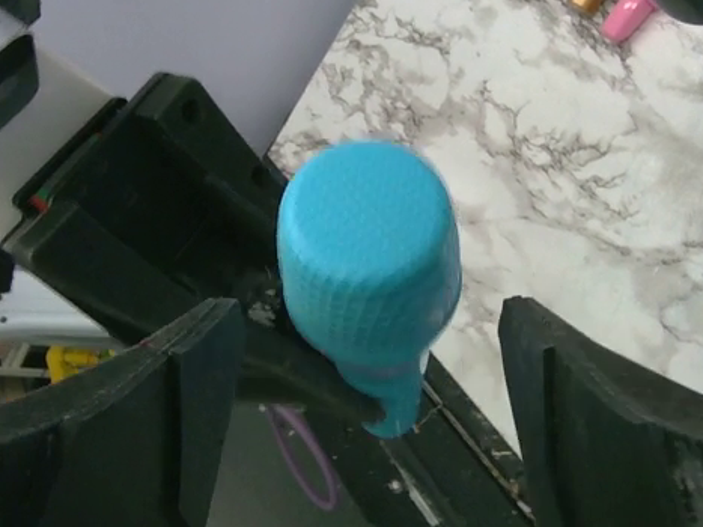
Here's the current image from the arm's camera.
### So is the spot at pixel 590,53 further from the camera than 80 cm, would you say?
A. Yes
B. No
B

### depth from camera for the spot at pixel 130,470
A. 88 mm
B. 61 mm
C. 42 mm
A

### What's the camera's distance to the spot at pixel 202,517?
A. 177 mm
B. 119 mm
B

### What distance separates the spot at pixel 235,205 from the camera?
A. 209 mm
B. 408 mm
A

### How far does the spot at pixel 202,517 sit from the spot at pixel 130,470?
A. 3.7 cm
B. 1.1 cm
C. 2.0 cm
A

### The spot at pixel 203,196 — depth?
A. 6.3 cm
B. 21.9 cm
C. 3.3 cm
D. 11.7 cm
B

